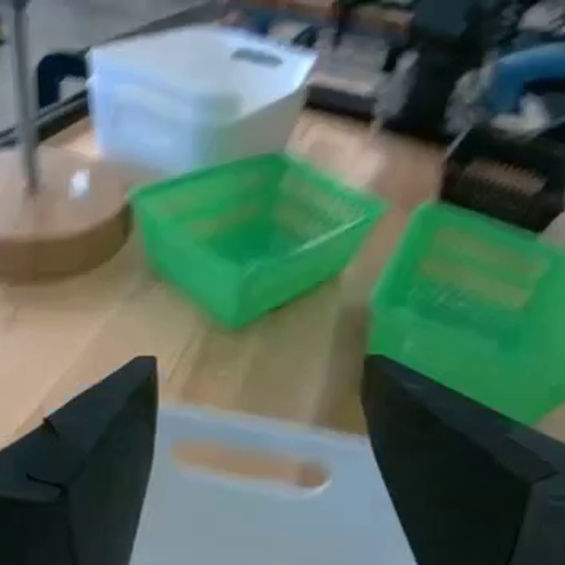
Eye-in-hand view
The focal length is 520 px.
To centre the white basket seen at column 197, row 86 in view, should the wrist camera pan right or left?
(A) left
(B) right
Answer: A
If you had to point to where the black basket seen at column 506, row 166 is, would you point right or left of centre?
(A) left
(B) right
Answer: B
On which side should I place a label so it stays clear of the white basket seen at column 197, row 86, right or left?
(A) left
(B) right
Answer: B
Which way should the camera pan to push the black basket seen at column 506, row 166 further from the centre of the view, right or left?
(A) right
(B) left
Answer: B
